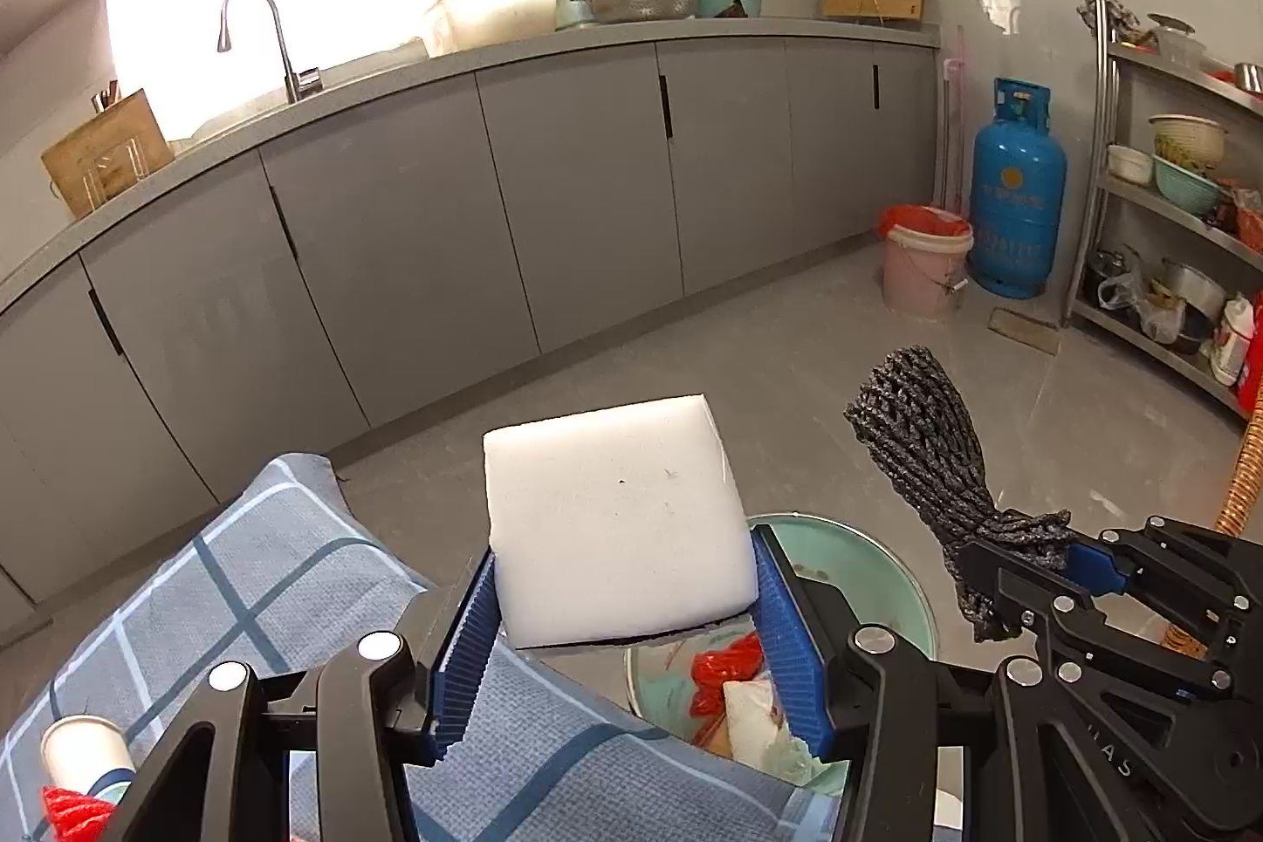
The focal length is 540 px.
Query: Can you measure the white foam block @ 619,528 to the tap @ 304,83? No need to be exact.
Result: about 146 cm
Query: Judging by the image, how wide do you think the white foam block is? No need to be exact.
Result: about 6 cm
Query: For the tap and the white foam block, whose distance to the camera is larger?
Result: the tap
